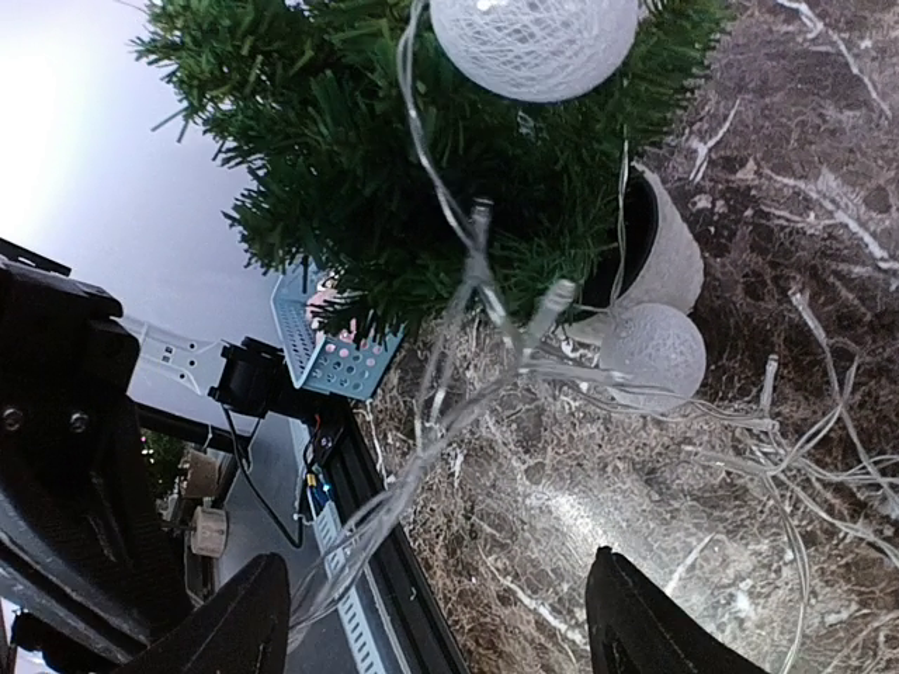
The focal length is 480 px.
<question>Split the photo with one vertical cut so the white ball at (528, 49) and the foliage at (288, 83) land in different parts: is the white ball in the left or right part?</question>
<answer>right</answer>
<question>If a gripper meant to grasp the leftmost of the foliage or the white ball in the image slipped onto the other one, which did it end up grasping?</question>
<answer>the white ball</answer>
